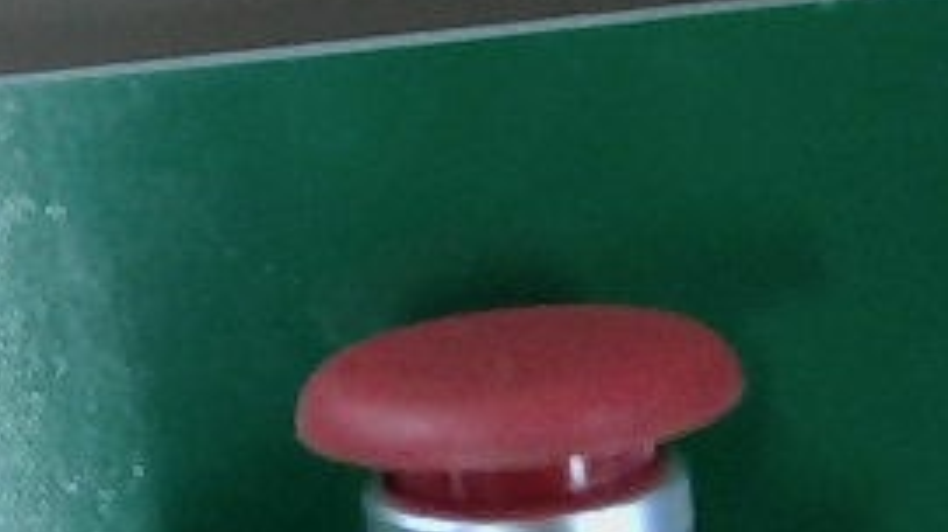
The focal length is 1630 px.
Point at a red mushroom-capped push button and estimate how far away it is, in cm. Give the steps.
Pixel: (533, 407)
Edge pixels: (299, 409), (725, 409)
Apparent size = 725 - 299 = 426 px
Physical size: about 4.0 cm
Distance from the camera = focal length * physical size / apparent size = 1630 * 4.0 / 426 = 15.3 cm
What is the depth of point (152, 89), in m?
0.164
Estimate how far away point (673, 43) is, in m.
0.160
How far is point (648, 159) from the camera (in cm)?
16.2
